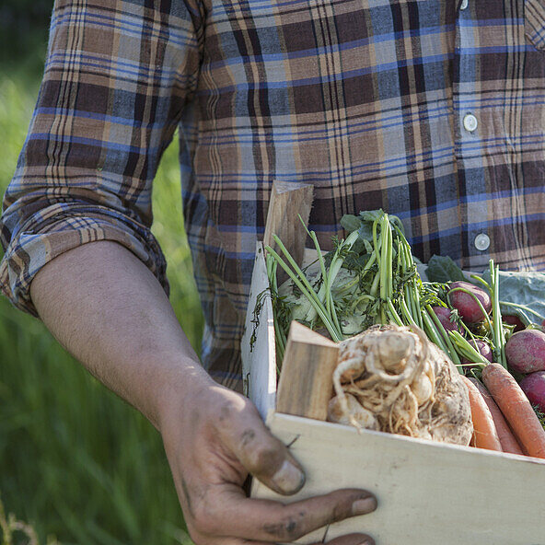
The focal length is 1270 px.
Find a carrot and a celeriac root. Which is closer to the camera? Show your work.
Carrot: pixel (518, 411), depth ≈ 103.8 cm
Celeriac root: pixel (400, 387), depth ≈ 92.4 cm
Compare the depths: 92.4 < 103.8
Answer: celeriac root
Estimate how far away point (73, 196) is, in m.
1.091
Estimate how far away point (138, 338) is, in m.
1.009
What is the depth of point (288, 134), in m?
1.125
